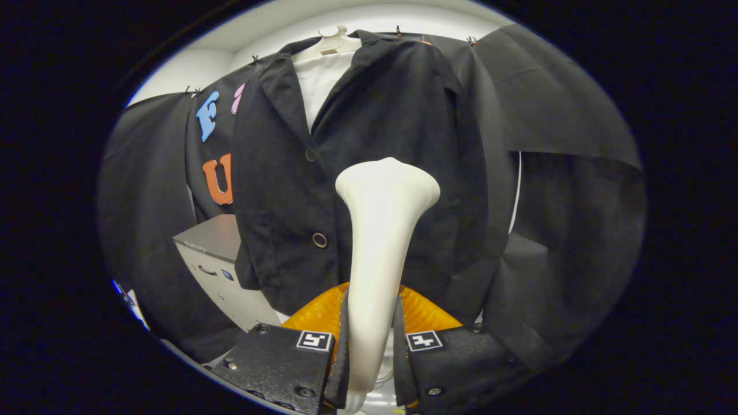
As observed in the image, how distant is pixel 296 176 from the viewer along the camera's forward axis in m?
0.226

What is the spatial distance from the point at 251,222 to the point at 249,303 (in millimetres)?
355

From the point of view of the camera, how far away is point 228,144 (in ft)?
2.249

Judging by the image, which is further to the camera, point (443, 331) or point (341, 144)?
point (341, 144)

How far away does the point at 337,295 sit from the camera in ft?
0.373

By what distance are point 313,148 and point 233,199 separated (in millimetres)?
179

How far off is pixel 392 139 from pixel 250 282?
1.295 feet

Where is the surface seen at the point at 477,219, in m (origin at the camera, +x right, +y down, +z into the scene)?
(0.164, 0.017, 0.264)

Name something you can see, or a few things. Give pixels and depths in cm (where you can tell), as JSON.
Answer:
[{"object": "steamer", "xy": [383, 231], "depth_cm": 11.9}, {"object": "square black-and-white marker", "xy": [313, 340], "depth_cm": 5.6}, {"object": "grey cabinet", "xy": [216, 253]}, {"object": "black jacket", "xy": [375, 115], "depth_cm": 20.5}, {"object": "white hanger", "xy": [334, 40]}]

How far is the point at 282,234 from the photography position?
0.787 ft

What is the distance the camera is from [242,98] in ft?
0.751

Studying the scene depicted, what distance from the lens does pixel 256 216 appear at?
0.242 metres

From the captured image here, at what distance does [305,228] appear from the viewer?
232 mm

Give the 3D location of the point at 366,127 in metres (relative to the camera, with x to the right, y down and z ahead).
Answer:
(-0.010, -0.117, 0.210)

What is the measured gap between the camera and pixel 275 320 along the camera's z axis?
37.8 cm

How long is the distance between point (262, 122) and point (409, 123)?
0.220 meters

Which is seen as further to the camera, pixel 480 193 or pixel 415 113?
pixel 480 193

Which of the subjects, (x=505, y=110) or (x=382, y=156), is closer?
(x=382, y=156)
